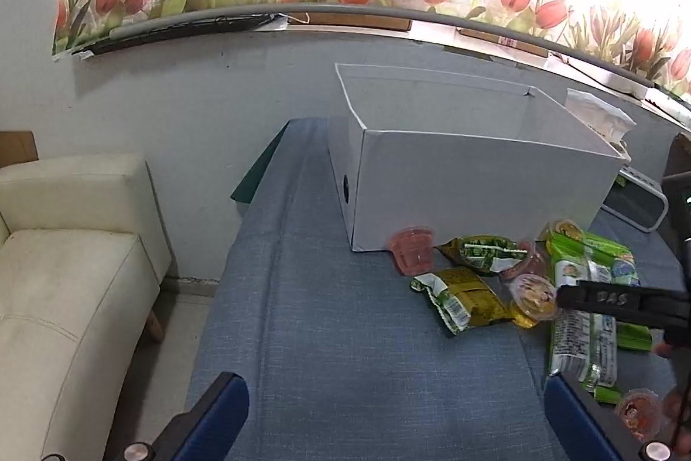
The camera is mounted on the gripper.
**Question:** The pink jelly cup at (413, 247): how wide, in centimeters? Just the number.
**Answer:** 4

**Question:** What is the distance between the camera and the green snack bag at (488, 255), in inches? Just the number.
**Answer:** 12

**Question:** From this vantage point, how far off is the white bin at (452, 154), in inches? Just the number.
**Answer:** 11

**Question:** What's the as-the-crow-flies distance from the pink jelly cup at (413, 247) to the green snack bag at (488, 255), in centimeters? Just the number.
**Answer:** 7

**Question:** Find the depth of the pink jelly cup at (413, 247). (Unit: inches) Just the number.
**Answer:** 12

